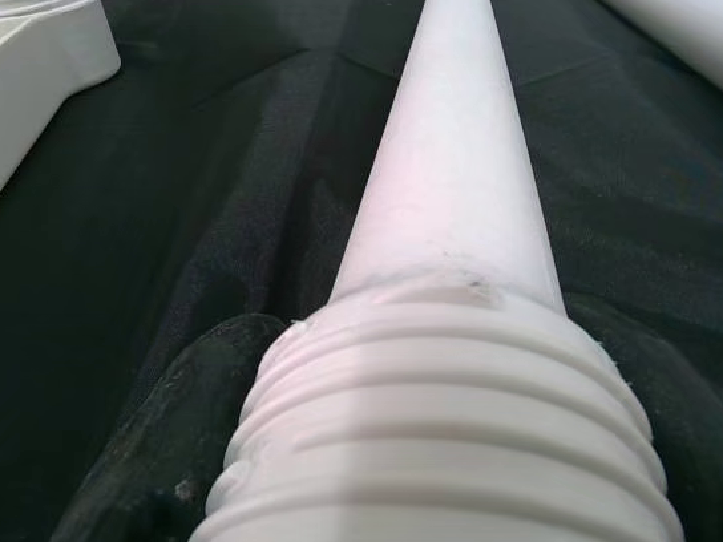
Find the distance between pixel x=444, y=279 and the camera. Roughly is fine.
I'd estimate 0.07 meters.
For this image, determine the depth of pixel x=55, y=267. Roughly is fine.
I'd say 0.15 meters.
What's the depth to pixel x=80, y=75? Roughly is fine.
0.25 meters or so.
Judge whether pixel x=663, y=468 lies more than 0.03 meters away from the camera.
yes
